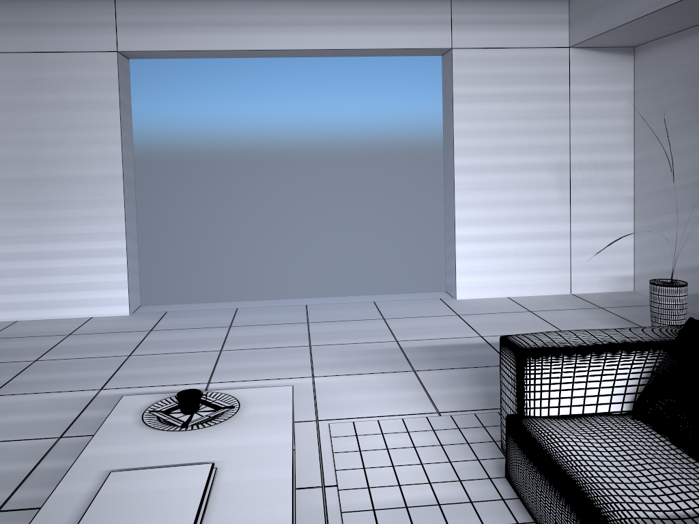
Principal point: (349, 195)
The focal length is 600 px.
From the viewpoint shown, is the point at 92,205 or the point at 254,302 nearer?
the point at 92,205

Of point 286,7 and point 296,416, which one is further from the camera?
point 286,7

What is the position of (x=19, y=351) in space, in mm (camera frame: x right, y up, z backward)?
(-2291, -1088, -4177)

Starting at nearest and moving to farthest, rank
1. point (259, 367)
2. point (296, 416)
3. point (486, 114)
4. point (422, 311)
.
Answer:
point (296, 416)
point (259, 367)
point (422, 311)
point (486, 114)

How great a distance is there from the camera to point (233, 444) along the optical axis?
1.87 metres

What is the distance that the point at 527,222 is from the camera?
540 centimetres

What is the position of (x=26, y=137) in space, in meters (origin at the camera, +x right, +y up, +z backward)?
(-2.67, 0.48, -4.96)

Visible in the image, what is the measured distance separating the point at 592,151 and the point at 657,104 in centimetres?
65

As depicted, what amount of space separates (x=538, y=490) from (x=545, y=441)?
172 mm

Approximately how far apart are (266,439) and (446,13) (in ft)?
13.9

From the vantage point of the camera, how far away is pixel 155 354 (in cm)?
404

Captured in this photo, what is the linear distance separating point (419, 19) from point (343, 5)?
0.67m

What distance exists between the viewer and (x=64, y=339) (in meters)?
4.45

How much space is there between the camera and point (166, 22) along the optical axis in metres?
5.02

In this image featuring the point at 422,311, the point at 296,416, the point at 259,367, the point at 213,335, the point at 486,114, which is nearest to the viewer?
the point at 296,416

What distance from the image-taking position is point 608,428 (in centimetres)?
211

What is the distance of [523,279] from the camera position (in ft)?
17.8

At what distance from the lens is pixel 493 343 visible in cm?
408

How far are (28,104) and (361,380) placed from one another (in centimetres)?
359

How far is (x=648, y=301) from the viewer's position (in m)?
5.14

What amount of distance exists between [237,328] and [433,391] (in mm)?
1893

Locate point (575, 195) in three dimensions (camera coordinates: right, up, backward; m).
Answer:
(2.04, 0.00, -5.43)

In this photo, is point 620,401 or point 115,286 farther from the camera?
point 115,286
